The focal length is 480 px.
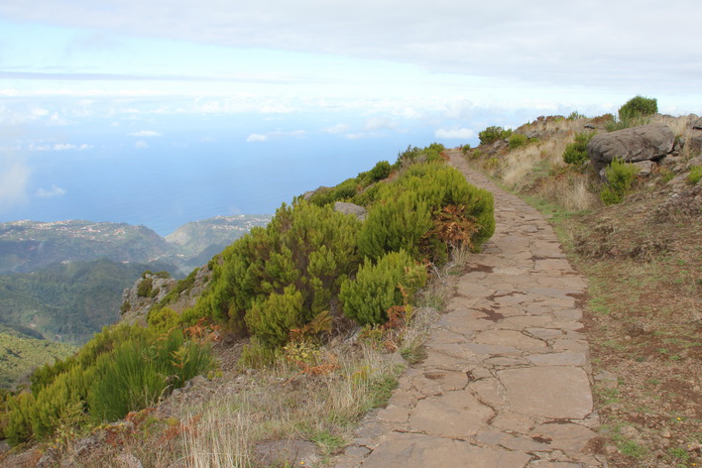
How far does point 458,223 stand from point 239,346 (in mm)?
3482

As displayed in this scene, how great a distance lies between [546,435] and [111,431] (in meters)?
2.55

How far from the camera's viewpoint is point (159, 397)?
394 cm

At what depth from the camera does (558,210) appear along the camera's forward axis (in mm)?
10031

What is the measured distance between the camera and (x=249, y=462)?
87.6 inches

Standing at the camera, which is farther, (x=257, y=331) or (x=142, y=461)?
(x=257, y=331)

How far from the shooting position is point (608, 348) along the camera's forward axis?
3.86m

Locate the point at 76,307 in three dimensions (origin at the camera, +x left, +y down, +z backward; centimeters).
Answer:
(4401, 1188, -7607)

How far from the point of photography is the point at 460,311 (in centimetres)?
495

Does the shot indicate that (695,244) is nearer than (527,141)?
Yes

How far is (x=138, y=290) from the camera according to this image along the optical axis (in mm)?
23386

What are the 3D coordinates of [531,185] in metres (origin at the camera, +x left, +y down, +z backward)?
(-4.81, -1.27, -12.75)

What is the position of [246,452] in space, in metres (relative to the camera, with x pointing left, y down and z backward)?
(0.51, 1.06, -2.29)

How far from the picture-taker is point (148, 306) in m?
19.8

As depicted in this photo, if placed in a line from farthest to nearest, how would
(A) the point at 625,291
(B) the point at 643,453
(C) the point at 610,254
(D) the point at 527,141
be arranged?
(D) the point at 527,141 > (C) the point at 610,254 > (A) the point at 625,291 > (B) the point at 643,453

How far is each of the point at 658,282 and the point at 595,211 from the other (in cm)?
421

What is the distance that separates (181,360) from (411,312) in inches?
84.8

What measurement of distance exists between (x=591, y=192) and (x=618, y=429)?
8296 millimetres

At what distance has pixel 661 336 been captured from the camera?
3837 millimetres

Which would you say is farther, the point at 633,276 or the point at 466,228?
the point at 466,228

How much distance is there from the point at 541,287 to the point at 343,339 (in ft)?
8.01

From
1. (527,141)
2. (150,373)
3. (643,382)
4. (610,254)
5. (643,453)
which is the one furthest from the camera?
(527,141)

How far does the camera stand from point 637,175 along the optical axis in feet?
30.2
